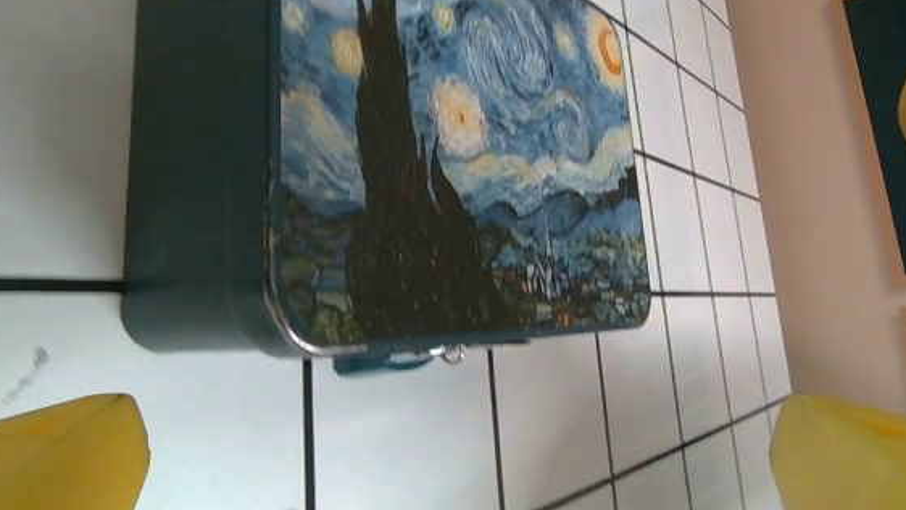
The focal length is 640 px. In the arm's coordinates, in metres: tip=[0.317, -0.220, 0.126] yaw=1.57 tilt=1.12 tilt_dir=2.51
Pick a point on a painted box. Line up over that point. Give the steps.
Painted box: pixel (453, 125)
Going straight down, the gripper lands at: (112, 421)
Error right in the image ≈ 0.044 m
Error up in the image ≈ 0.077 m
Image right, in the arm's axes = (cos(yaw), sin(yaw)) = (cos(1.57), sin(1.57)) = (0.001, 1.000)
Image up, in the arm's axes = (-sin(yaw), cos(yaw)) = (-1.000, 0.001)
Move = error right × image right + error up × image up = 0.044 × (0.001, 1.000) + 0.077 × (-1.000, 0.001) = (-0.077, 0.044) m
Target = tip + move = (0.317, -0.220) + (-0.077, 0.044) = (0.240, -0.176) m
Distance to move = √((-0.077)² + 0.044²) = 0.089 m
Already lined up (within 0.02 m)? 0.089 ≥ 0.02, so no
